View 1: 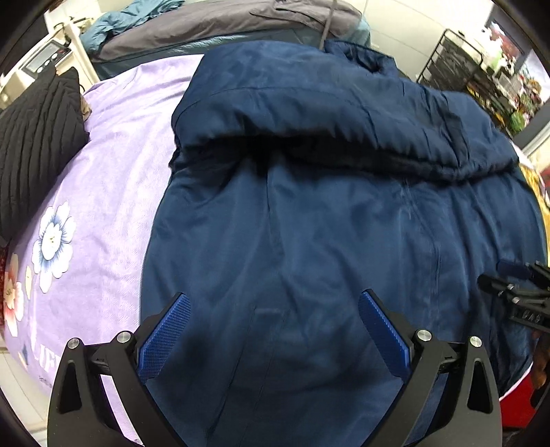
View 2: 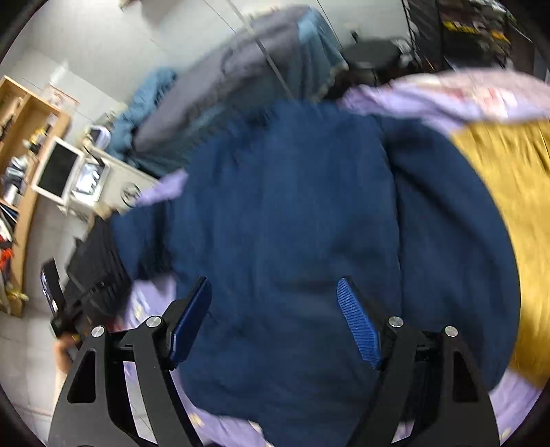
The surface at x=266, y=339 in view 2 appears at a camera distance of 25.9 cm.
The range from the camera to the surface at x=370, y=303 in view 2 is 8.1 cm.
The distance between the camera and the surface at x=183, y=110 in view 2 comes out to 83.5 cm.
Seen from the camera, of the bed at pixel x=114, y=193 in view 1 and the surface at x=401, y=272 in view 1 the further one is the bed at pixel x=114, y=193 in view 1.
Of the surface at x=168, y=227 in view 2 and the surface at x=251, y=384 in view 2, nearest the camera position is the surface at x=251, y=384 in view 2.
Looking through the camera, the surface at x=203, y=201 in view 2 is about 39.7 cm away.
